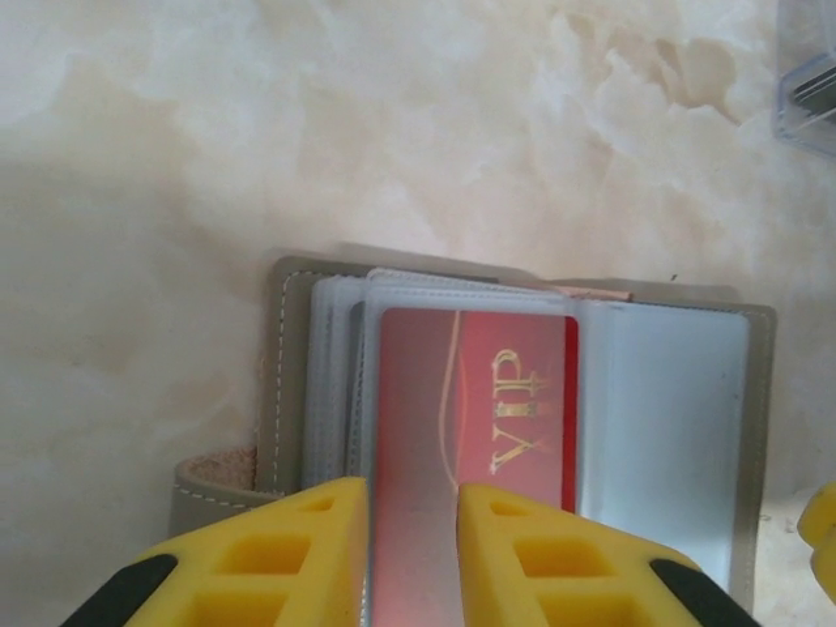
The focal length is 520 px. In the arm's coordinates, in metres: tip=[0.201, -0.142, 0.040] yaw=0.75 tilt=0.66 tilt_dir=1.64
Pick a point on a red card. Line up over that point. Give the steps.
Red card: pixel (510, 405)
Where the gripper would land: (378, 482)
Gap right in the picture ≈ 0.033 m
Gap up in the picture ≈ 0.015 m
Picture right, in the arm's axes = (cos(yaw), sin(yaw)) = (cos(0.75), sin(0.75)) = (0.732, 0.682)
Picture up, in the arm's axes = (-sin(yaw), cos(yaw)) = (-0.682, 0.732)
Move = gap right · picture right + gap up · picture up = 0.033 · (0.732, 0.682) + 0.015 · (-0.682, 0.732) = (0.014, 0.033) m
Goal = tip + move = (0.201, -0.142) + (0.014, 0.033) = (0.215, -0.109) m
Distance to move = √(0.014² + 0.033²) = 0.036 m
Lined up before the move (within 0.02 m)? 0.036 ≥ 0.02, so no
